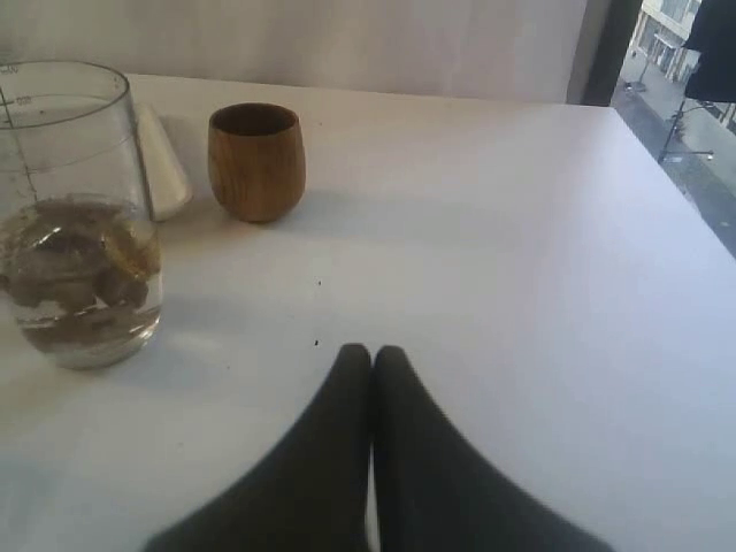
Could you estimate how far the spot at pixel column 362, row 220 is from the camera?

47.6 cm

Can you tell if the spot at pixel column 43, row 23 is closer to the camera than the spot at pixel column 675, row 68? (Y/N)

Y

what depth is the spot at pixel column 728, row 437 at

31.1 cm

